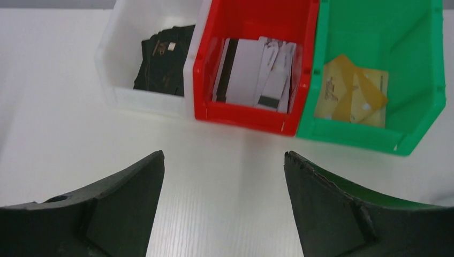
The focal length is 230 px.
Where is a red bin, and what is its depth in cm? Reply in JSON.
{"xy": [281, 20], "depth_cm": 31.8}
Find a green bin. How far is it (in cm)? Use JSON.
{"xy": [385, 32], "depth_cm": 31.1}
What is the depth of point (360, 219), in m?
0.07
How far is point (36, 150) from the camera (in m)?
0.33
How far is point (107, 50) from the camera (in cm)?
27.3
